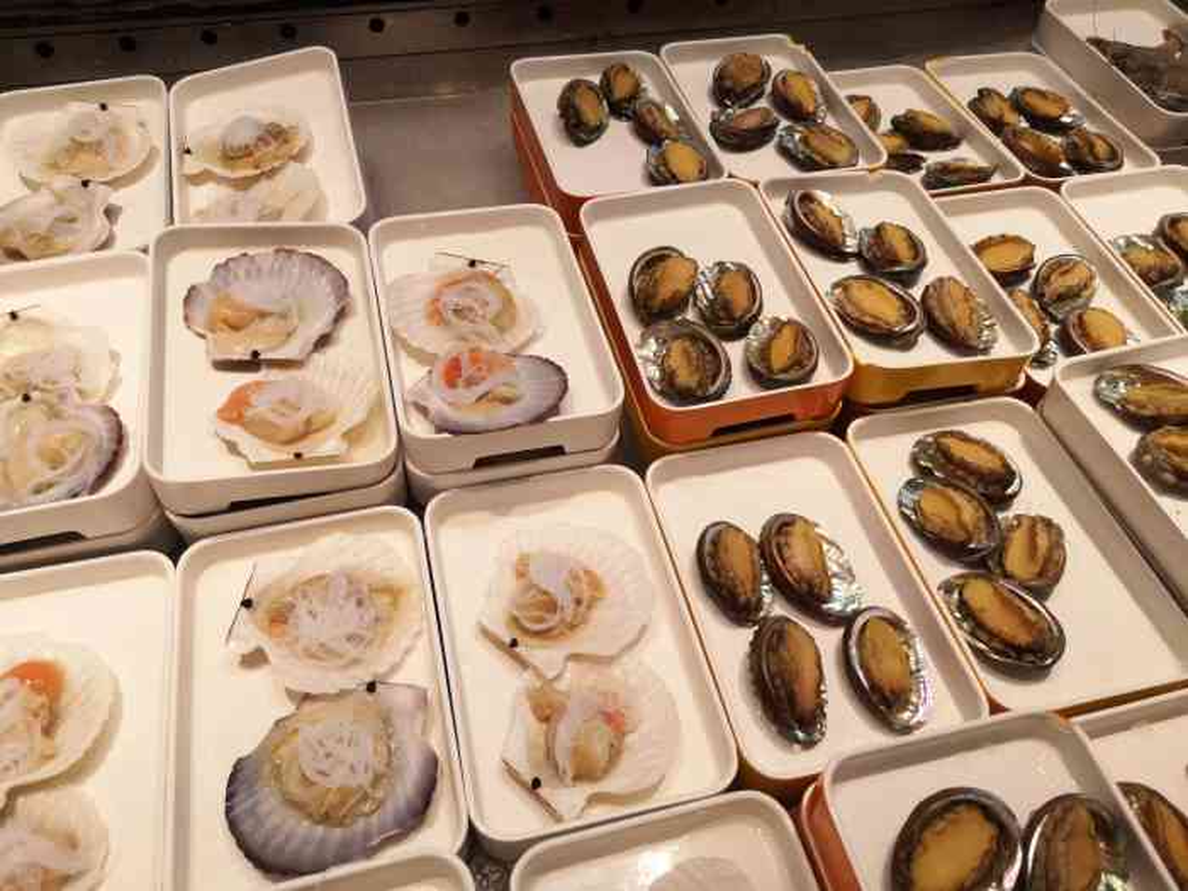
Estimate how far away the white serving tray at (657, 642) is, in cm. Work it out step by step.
Endpoints: (507, 481), (609, 821)
True size ≈ 21.0 cm
Apparent size = √((609 − 507)² + (821 − 481)²) = 355 px
Focal length ≈ 930 px
Depth = focal length × true size ÷ apparent size = 930 × 21.0 ÷ 355 = 55.0 cm
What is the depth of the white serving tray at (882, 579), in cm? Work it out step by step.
Endpoints: (686, 452), (800, 789)
True size ≈ 21.9 cm
Apparent size = √((800 − 686)² + (789 − 452)²) = 356 px
Depth = focal length × true size ÷ apparent size = 930 × 21.9 ÷ 356 = 57.2 cm
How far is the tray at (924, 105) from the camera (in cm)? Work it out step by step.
Endpoints: (829, 73), (1023, 179)
True size ≈ 21.7 cm
Apparent size = √((1023 − 829)² + (179 − 73)²) = 221 px
Depth = focal length × true size ÷ apparent size = 930 × 21.7 ÷ 221 = 91.3 cm
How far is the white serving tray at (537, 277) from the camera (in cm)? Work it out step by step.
Endpoints: (480, 206), (520, 454)
True size ≈ 17.6 cm
Apparent size = √((520 − 480)² + (454 − 206)²) = 251 px
Depth = focal length × true size ÷ apparent size = 930 × 17.6 ÷ 251 = 65.2 cm
